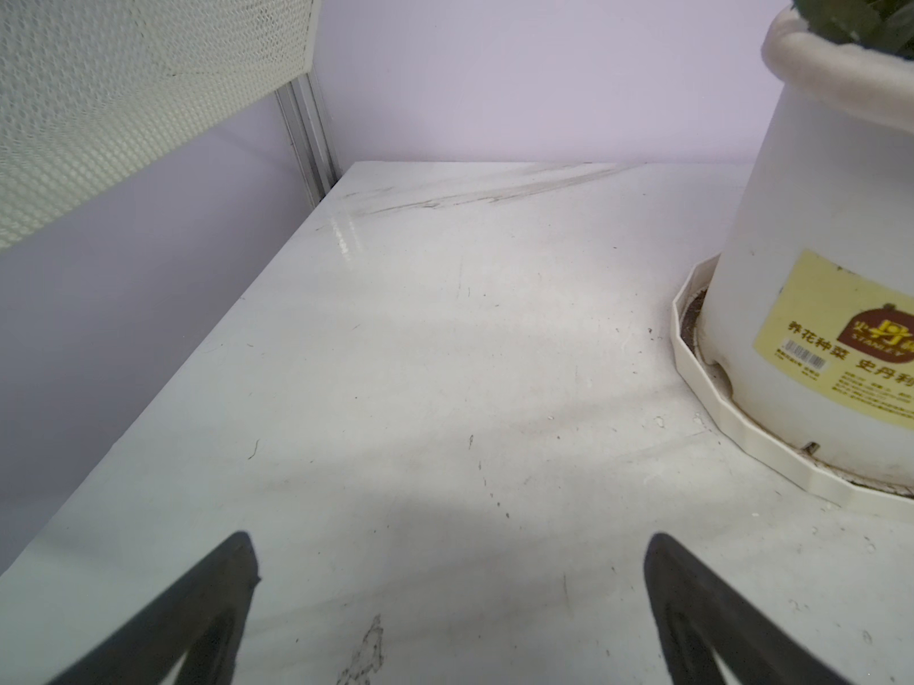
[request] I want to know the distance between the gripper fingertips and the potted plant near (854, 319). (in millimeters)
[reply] Looks like 154 mm.
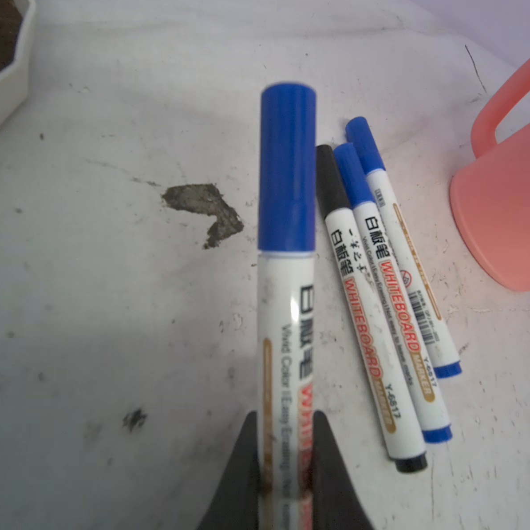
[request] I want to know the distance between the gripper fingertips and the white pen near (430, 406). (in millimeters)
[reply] Looks like 67 mm.
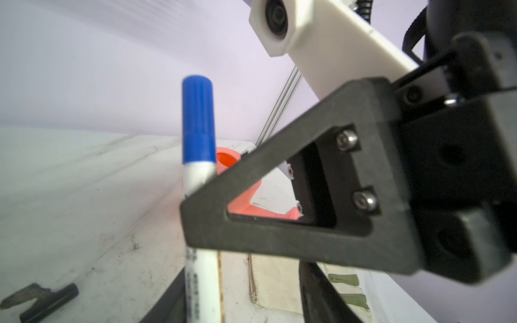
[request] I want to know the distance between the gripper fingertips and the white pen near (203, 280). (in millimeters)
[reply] Looks like 35 mm.
